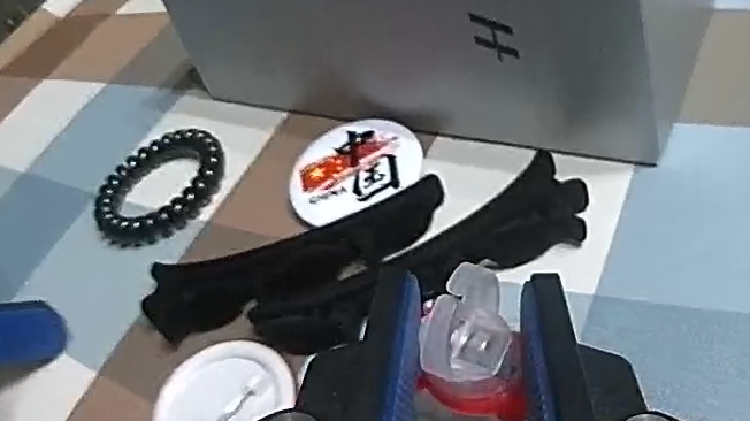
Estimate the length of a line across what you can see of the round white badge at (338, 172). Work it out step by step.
True size ≈ 4.3 cm
Edge pixels: (289, 194), (416, 138)
Size in pixels = √((416 − 289)² + (194 − 138)²) = 139 px
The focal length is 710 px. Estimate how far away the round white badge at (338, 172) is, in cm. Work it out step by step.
Distance = focal length × true size / size in pixels = 710 × 4.3 / 139 = 22.0 cm
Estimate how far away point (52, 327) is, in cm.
18.0
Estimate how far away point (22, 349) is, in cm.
17.2
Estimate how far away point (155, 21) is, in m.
0.355
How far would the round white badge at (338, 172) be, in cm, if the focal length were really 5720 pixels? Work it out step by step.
Distance = focal length × true size / size in pixels = 5720 × 4.3 / 139 = 176.9 cm
